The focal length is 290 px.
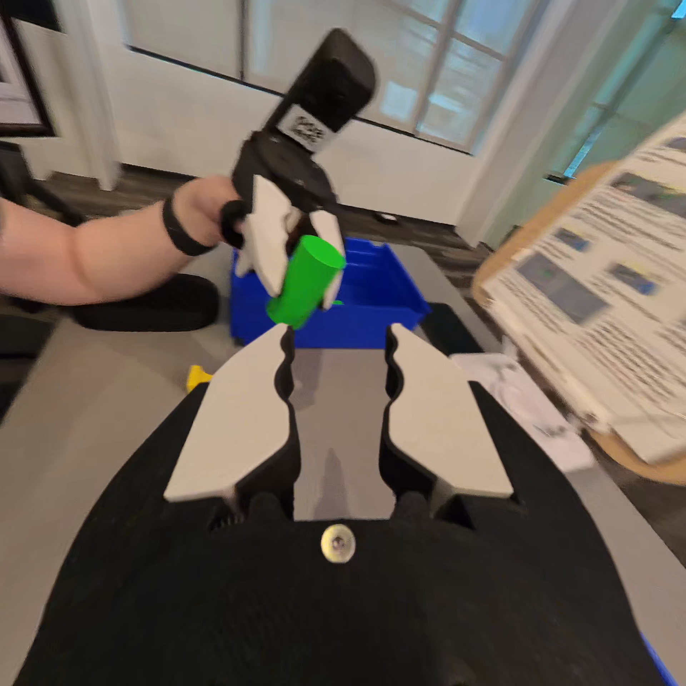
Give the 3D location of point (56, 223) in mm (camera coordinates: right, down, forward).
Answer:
(-345, -144, 347)

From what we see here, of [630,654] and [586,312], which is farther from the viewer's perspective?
[586,312]

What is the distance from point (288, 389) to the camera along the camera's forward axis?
106 millimetres

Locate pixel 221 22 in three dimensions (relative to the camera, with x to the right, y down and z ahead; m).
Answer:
(-0.815, -2.155, 1.934)

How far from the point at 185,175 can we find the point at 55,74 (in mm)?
857

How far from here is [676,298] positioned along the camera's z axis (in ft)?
0.95

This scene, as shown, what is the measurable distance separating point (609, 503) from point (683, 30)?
4.78m

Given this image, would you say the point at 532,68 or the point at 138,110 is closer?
the point at 138,110

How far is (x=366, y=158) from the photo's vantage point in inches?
107.13

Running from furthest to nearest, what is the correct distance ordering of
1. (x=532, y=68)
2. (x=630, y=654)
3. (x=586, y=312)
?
(x=532, y=68) → (x=586, y=312) → (x=630, y=654)

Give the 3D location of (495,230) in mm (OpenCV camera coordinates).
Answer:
(1782, -1314, 3366)

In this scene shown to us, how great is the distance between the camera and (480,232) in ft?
10.45

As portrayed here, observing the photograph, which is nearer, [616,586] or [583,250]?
[616,586]

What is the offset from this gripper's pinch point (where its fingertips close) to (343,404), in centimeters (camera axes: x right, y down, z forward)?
(0.2, 9.4, 26.3)

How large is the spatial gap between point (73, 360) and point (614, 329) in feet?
2.08

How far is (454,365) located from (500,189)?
359.5 centimetres

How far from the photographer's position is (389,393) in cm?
11.0

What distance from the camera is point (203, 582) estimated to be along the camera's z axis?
46 millimetres

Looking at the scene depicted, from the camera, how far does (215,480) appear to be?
64 millimetres

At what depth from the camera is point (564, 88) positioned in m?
2.36

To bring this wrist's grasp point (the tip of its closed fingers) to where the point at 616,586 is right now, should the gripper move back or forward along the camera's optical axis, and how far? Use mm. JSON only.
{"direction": "back", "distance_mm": 97}

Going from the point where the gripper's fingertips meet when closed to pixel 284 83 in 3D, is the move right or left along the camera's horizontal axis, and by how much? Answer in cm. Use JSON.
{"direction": "left", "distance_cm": 45.0}

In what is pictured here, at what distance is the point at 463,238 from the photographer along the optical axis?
11.148ft

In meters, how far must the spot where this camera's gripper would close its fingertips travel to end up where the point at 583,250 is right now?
0.39

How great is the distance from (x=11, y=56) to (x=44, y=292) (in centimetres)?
59.2

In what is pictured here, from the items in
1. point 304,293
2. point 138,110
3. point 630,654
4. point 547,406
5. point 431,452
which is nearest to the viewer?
point 630,654

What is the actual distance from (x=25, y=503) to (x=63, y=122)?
2.78m
